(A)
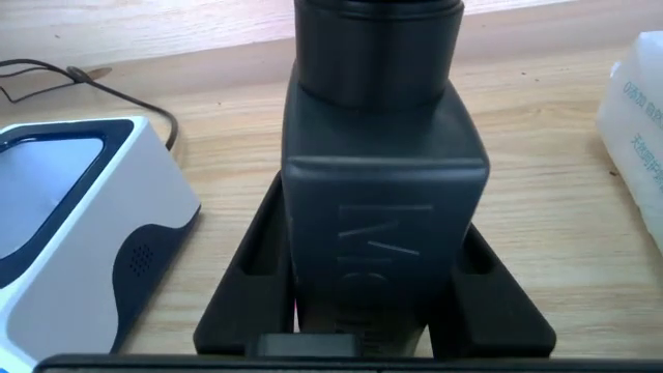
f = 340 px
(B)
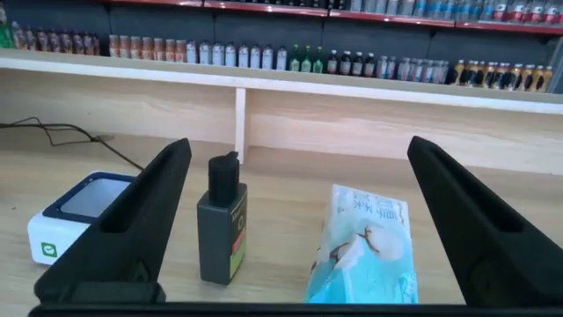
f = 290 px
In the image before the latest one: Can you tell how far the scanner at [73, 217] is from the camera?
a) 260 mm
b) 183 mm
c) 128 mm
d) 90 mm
c
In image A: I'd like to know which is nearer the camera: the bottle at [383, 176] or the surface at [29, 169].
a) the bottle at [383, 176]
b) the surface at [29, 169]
a
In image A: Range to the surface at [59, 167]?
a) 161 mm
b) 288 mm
a
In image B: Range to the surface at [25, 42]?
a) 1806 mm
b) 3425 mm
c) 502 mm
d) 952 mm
a
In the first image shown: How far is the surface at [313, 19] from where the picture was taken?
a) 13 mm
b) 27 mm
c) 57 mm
c
